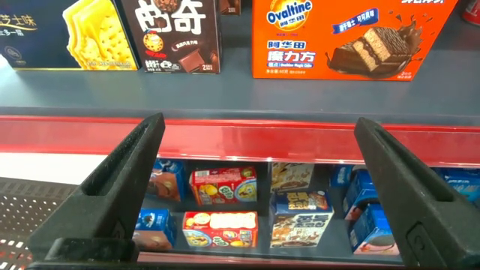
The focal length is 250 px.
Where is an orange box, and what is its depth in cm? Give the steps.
Location: (358, 40)
Edges: (253, 40), (433, 40)
Size in pixels = 433 - 253 = 180 px
Physical size ~ 15.8 cm
Depth = focal length * physical size / size in pixels = 250 * 15.8 / 180 = 21.9 cm
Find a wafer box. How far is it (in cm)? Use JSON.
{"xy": [62, 34], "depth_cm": 25.7}
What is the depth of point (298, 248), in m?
0.51
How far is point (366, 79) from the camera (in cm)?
24.7
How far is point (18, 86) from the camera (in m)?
0.27
